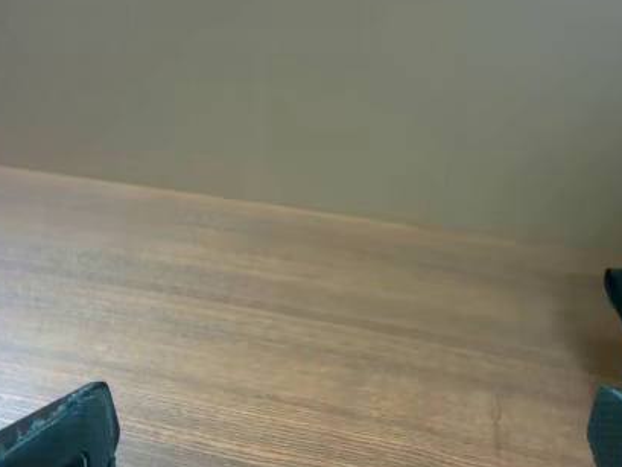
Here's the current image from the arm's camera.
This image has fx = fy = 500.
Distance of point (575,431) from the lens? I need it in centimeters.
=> ~32.6 centimeters
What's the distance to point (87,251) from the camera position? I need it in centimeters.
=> ~52.8 centimeters
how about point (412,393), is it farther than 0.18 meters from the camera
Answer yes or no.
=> Yes
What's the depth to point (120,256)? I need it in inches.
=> ~20.5 inches
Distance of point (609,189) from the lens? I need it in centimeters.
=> ~54.2 centimeters
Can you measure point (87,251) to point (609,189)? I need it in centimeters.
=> ~58.0 centimeters
